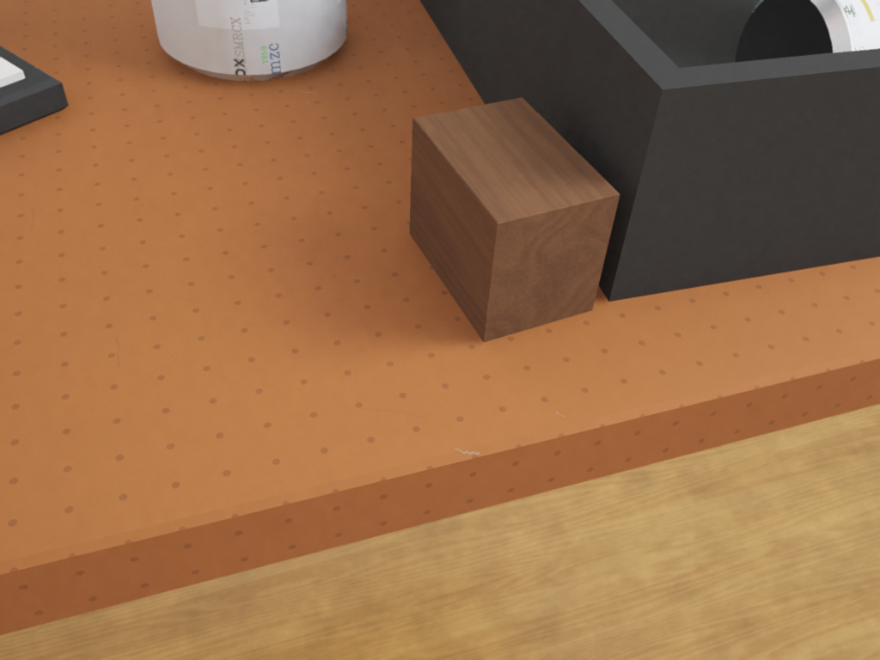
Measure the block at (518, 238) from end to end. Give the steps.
Actual size ≈ 7.2 cm
Opposite edges: (493, 103), (535, 326)
Size in pixels = √((535 − 493)² + (326 − 103)²) = 227 px
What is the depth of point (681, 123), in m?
0.23
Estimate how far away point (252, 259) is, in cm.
27.8
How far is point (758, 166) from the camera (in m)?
0.25
